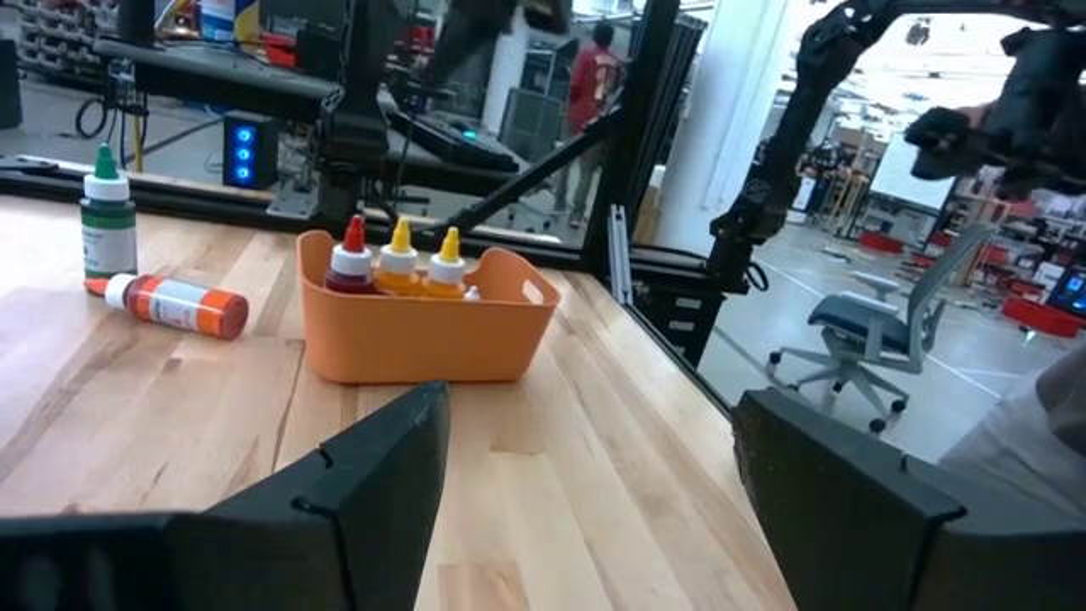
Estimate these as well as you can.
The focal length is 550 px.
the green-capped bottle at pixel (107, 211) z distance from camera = 0.445 m
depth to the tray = 0.419 m
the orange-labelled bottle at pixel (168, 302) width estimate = 0.037 m
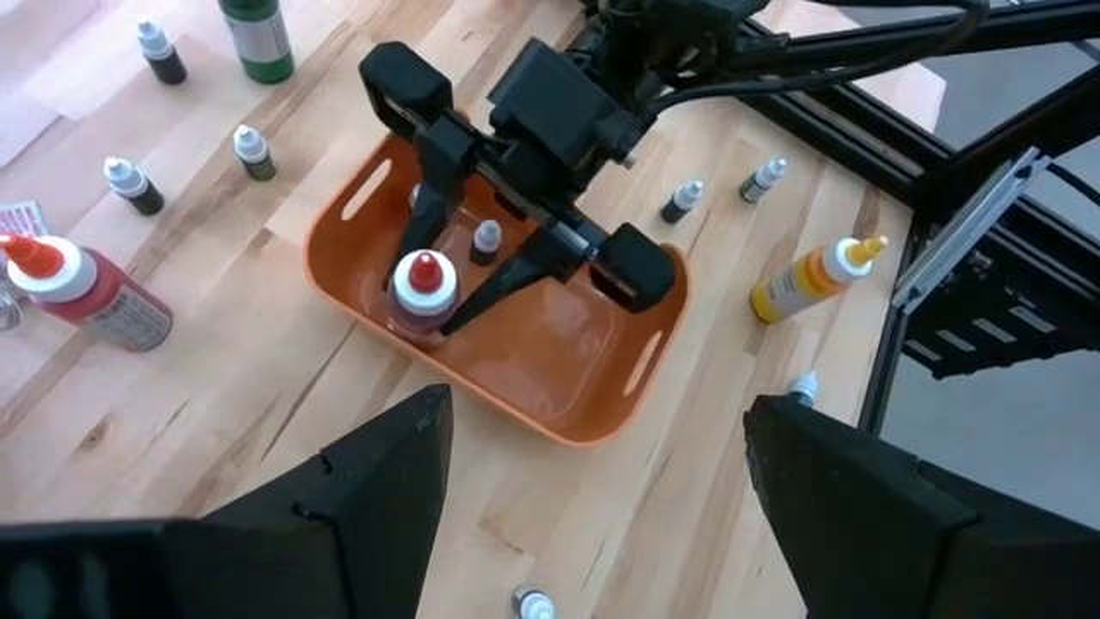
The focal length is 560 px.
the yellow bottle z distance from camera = 0.384 m
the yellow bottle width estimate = 0.033 m
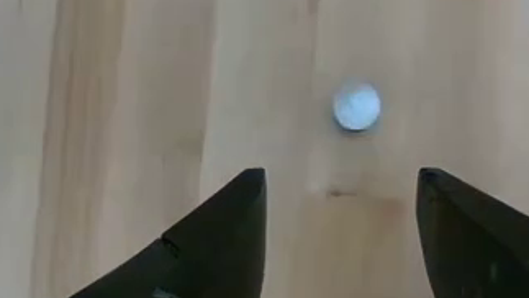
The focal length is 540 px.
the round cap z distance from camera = 0.231 m
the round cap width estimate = 0.021 m
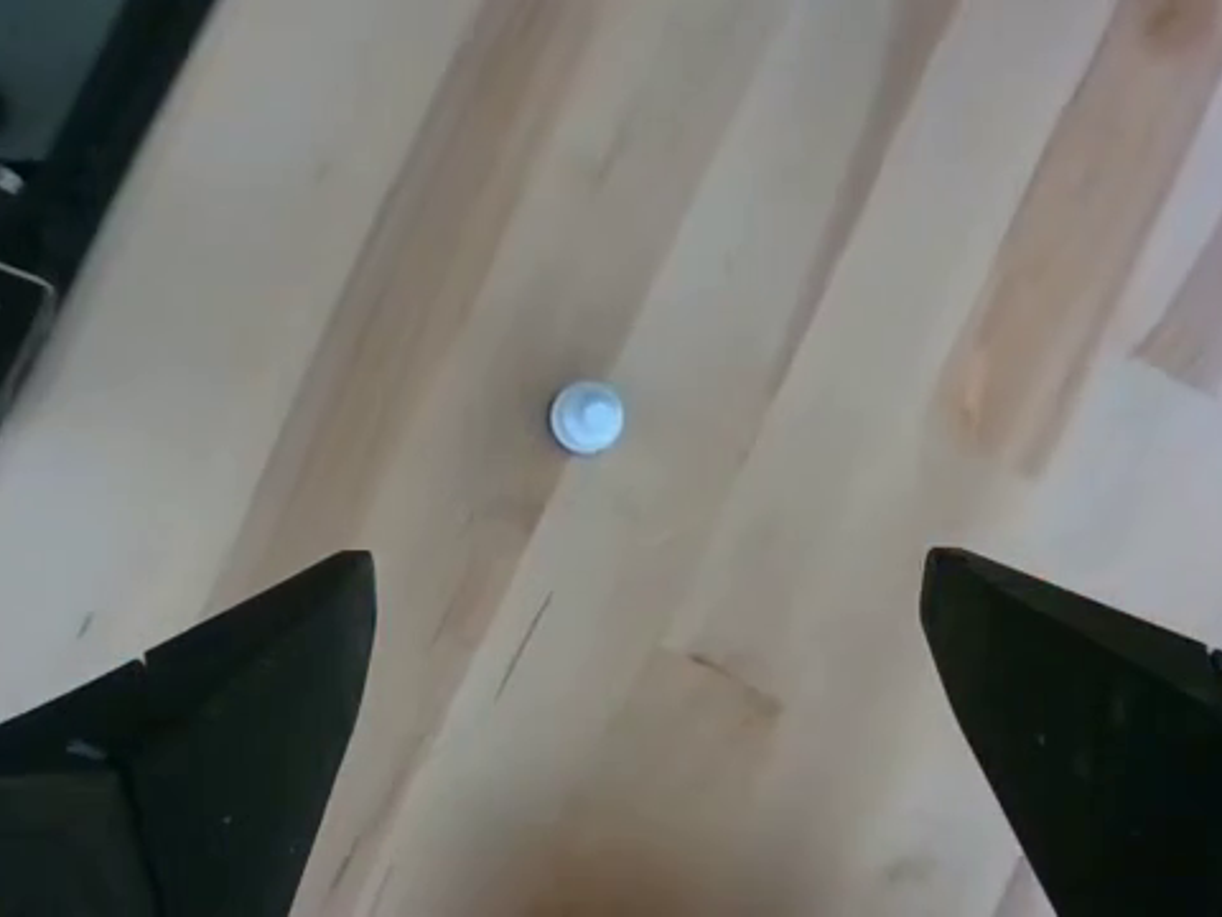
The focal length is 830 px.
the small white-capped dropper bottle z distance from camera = 0.192 m
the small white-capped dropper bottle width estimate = 0.019 m
